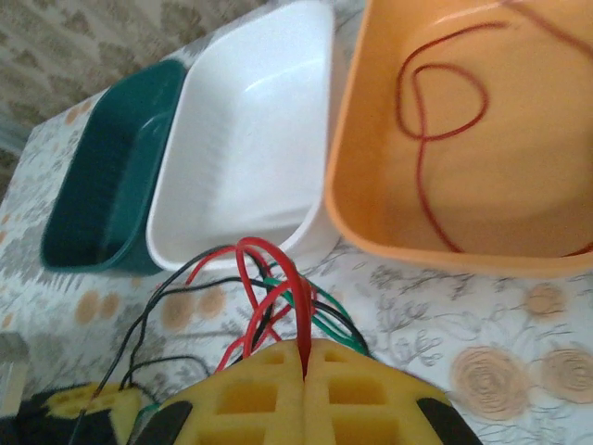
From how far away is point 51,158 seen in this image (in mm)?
621

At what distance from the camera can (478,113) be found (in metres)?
0.261

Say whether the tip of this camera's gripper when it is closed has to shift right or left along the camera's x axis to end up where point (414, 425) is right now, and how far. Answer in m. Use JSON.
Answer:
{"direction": "right", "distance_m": 0.017}

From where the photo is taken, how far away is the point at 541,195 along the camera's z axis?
8.68 inches

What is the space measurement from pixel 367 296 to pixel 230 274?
5.03 inches

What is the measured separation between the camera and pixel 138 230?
1.006 ft

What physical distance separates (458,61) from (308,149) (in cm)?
14.1

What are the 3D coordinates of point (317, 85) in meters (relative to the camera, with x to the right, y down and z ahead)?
(0.018, -0.134, 0.355)

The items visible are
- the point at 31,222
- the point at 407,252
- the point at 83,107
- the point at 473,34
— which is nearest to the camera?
the point at 407,252

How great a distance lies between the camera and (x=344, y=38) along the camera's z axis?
0.368 metres

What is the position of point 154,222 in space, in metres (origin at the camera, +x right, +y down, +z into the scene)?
(-0.121, 0.000, 0.300)

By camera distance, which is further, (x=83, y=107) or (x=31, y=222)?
(x=83, y=107)

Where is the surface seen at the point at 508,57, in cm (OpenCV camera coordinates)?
(15.5, -12.2, 26.6)

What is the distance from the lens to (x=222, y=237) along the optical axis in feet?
1.112

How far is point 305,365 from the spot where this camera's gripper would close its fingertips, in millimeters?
18

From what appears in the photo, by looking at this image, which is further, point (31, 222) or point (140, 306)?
point (31, 222)

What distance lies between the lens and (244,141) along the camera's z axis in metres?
0.378

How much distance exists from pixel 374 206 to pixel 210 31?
417mm

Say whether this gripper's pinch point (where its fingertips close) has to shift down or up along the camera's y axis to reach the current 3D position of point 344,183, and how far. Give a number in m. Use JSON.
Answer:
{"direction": "up", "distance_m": 0.061}

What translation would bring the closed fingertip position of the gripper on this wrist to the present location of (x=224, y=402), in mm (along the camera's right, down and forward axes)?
(-15, -2, -25)

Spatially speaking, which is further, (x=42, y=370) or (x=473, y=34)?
(x=42, y=370)

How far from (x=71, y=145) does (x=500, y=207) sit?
64.0 centimetres

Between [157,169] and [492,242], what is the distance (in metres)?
0.275

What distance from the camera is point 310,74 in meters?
0.363

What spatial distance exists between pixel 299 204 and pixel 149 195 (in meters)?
0.131

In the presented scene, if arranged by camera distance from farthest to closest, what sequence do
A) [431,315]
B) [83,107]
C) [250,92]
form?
[83,107] → [250,92] → [431,315]

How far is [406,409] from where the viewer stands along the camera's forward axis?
6.0 centimetres
